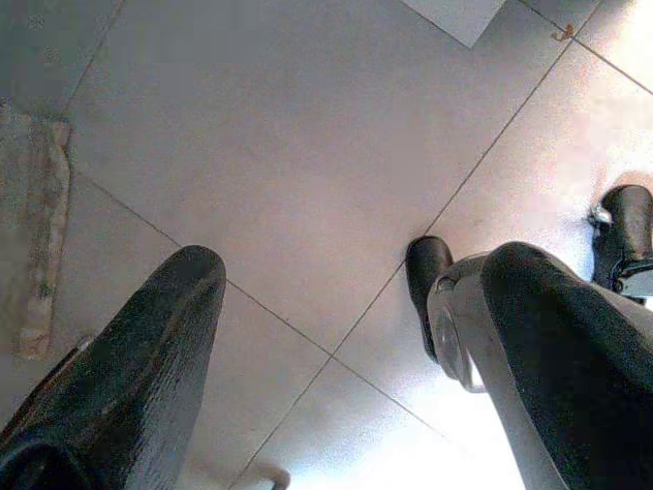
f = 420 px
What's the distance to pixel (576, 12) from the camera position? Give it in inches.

21.6

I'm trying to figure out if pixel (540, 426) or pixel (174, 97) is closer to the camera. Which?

pixel (540, 426)

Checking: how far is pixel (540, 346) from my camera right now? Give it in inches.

3.1

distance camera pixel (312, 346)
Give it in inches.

25.2

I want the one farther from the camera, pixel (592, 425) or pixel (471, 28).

pixel (471, 28)

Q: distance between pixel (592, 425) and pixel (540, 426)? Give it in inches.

0.6

